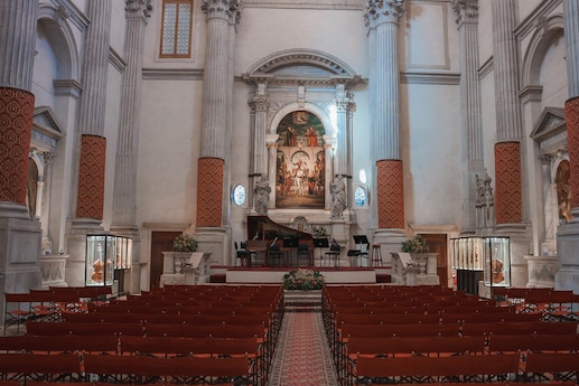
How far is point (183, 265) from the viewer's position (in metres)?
14.6

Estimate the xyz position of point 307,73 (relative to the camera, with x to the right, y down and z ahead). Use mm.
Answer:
(726, -4825, 19918)

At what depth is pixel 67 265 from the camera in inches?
542

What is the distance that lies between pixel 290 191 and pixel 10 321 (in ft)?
37.9

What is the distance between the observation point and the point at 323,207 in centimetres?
1910

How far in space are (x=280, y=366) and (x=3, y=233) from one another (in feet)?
20.5

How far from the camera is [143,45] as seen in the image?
19.4 metres

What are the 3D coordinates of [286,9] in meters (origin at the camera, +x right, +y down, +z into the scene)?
(-0.13, -7.45, 20.07)

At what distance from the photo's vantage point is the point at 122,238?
15376 millimetres

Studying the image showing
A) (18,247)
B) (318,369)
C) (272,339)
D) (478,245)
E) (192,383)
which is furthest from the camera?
(478,245)

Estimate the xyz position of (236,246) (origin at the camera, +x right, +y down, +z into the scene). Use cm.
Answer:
(-189, 194, 1796)

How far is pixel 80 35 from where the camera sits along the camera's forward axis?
14.8 meters

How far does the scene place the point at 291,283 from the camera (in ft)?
40.6

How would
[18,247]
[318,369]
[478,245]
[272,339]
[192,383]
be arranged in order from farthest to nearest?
[478,245]
[18,247]
[272,339]
[318,369]
[192,383]

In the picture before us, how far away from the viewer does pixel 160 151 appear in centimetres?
1918

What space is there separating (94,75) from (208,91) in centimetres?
436

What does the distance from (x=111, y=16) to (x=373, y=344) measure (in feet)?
51.1

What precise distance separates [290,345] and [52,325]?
3.66 metres

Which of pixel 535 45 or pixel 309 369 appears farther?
pixel 535 45

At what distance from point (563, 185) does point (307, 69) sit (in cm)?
1057

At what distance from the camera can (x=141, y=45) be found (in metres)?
19.0

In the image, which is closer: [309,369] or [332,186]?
[309,369]

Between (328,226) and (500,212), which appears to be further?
(328,226)
